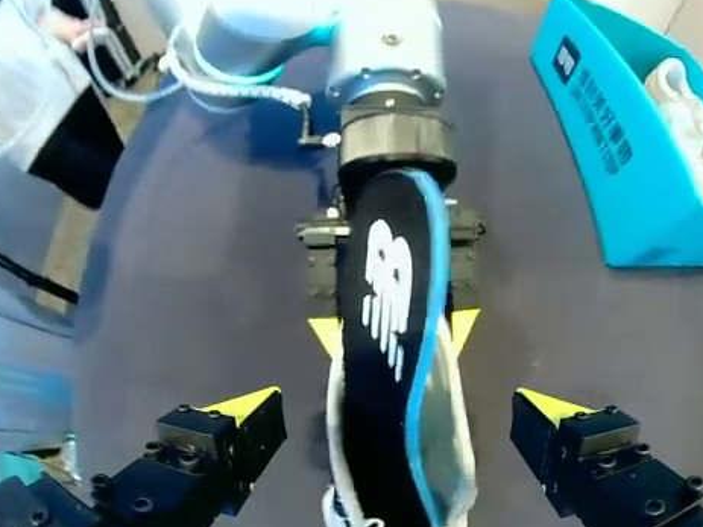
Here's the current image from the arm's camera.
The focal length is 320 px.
The camera's distance to pixel (269, 384) is greater than its distance to pixel (457, 237) by 4.2 cm.
distance from pixel (457, 237) to pixel (170, 214) is roughly 31.5 cm
The depth of pixel (557, 289) is 25.0 cm.
